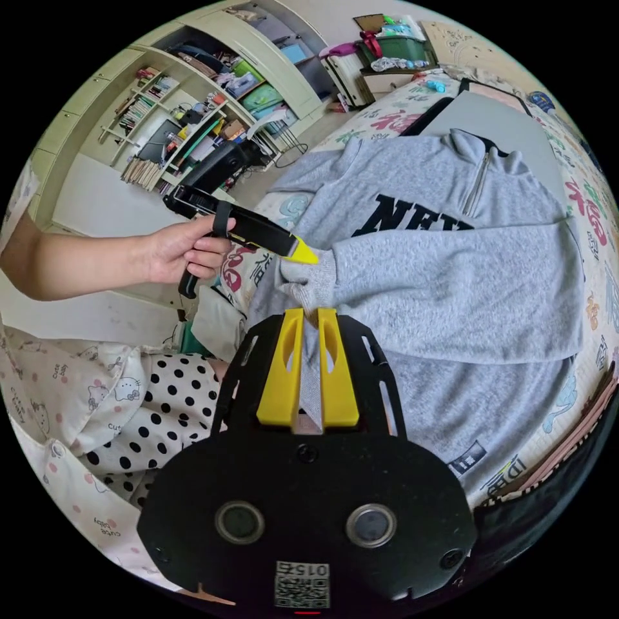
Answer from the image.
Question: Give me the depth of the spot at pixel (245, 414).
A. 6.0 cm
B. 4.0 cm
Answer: A

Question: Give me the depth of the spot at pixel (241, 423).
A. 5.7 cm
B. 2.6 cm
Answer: A

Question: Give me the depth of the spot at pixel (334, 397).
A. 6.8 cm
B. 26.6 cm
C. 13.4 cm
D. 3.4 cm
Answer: A

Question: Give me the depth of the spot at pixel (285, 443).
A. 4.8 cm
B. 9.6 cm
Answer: A

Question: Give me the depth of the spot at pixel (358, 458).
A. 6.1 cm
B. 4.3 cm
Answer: B

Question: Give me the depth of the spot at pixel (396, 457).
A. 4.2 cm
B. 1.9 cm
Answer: A

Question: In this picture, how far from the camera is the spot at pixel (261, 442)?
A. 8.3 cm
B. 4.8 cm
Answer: B

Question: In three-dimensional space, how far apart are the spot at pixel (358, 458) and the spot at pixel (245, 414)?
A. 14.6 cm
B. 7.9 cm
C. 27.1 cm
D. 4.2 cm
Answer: D

